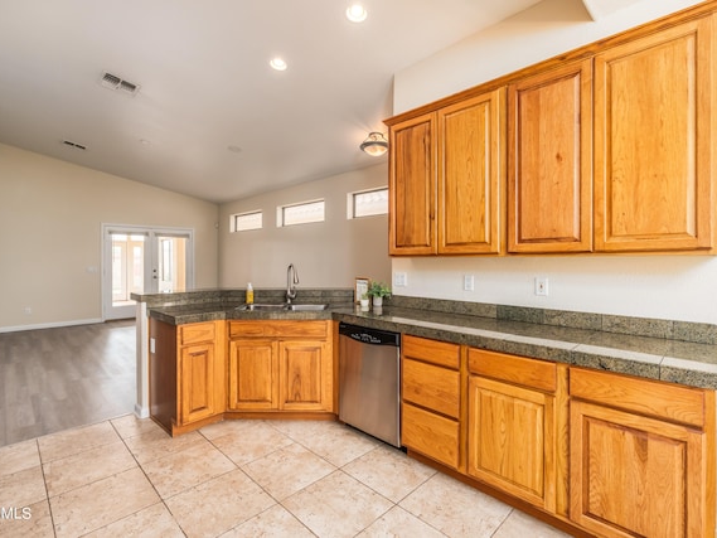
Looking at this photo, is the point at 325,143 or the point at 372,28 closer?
the point at 372,28

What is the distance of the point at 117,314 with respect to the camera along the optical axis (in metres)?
7.12

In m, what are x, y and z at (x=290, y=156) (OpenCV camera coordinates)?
(-1.02, -1.67, 5.17)

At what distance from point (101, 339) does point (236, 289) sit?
387cm

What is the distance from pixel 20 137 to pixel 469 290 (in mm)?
7283

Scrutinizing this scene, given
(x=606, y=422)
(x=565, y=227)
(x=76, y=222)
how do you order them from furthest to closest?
1. (x=76, y=222)
2. (x=565, y=227)
3. (x=606, y=422)

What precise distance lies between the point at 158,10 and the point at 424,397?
331 cm

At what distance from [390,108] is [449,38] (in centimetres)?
104

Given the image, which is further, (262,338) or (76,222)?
(76,222)

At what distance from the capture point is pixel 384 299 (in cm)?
305

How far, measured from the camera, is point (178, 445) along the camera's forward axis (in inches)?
95.4

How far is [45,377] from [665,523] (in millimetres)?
5201

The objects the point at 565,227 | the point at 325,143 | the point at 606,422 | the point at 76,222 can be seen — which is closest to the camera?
the point at 606,422

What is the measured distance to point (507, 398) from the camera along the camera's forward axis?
70.8 inches

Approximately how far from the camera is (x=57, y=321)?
6.40m

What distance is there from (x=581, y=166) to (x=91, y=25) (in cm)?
379

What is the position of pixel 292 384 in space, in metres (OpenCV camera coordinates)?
(-0.52, 0.92, 2.75)

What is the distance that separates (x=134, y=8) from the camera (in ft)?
8.32

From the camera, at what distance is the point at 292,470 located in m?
2.15

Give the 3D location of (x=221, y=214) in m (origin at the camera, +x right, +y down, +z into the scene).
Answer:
(-3.46, -1.36, 8.63)

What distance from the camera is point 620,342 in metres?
1.73

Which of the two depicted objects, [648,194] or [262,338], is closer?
[648,194]

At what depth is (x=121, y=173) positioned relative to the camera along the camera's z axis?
6.88m
